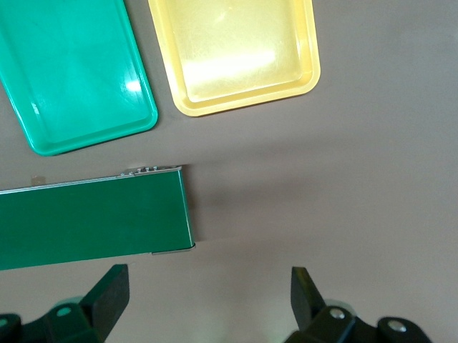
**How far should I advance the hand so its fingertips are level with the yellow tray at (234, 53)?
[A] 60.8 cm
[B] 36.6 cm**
B

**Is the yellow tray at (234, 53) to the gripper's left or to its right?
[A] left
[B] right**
B

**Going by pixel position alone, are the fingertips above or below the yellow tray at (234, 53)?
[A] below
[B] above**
A

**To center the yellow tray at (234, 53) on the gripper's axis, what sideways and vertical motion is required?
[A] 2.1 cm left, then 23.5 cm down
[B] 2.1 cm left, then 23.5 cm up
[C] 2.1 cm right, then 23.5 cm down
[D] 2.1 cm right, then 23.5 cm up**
D

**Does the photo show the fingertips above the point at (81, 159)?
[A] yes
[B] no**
B

